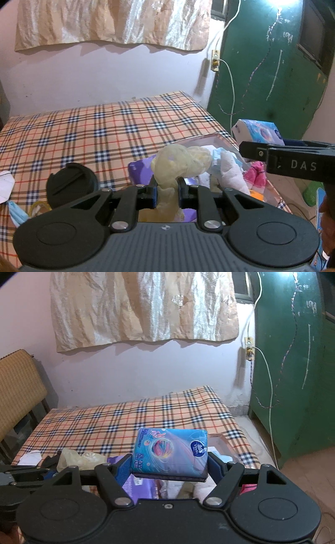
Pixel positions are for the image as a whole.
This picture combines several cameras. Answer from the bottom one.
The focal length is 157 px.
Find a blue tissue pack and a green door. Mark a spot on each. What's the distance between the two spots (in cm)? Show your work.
Blue tissue pack: pixel (170, 453), depth ≈ 12.7 cm
Green door: pixel (292, 376), depth ≈ 56.1 cm
Gap across the image ≈ 65.1 cm
Depth gap = 56.1 - 12.7 = 43.4 cm
Distance = √(gap across the image² + depth gap²) = √(65.1² + 43.4²) = 78.2 cm
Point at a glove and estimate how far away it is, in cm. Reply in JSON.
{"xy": [77, 458], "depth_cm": 15.6}
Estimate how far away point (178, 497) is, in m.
0.277
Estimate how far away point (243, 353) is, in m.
0.942
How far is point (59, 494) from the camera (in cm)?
5.2
